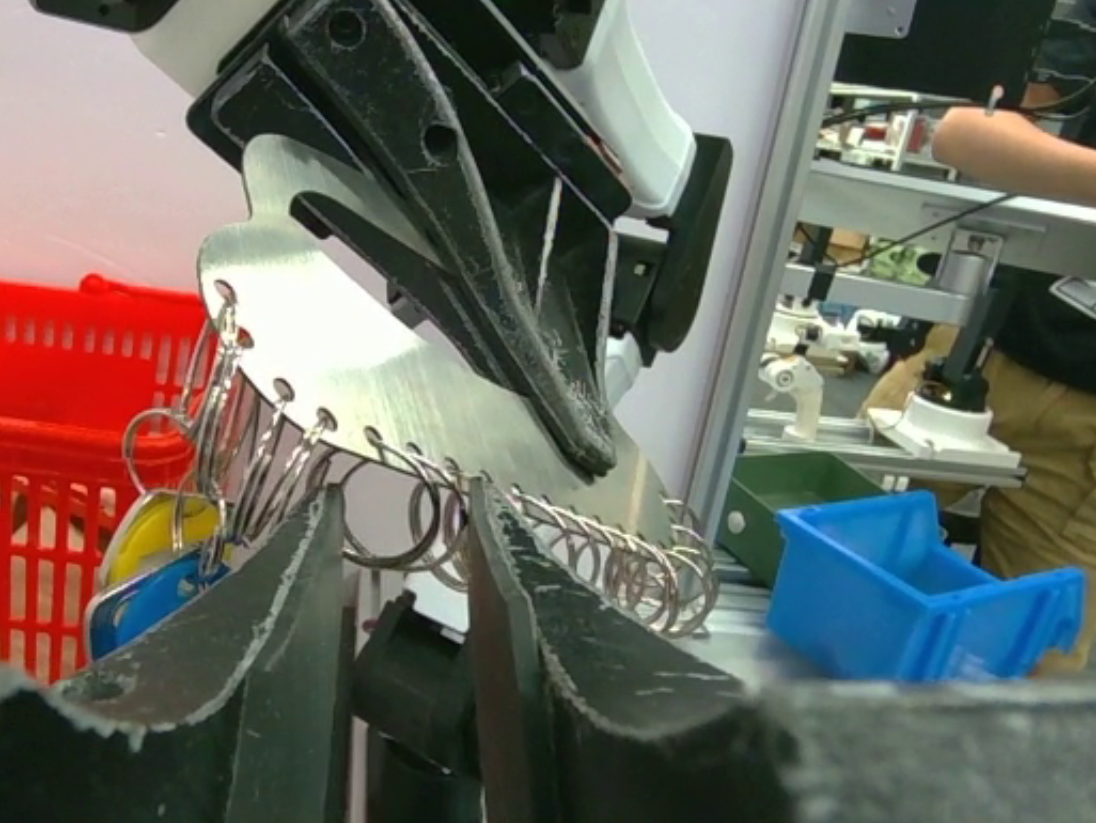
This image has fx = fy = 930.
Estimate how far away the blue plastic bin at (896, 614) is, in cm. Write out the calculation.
Physical size ≈ 25.0 cm
Edge pixels: (776, 586), (1084, 586)
Apparent size = 1084 - 776 = 308 px
Depth = focal length · physical size / apparent size = 930 · 25.0 / 308 = 75.5 cm
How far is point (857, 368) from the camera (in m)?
1.319
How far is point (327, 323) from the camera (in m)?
0.175
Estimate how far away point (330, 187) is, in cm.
20.6
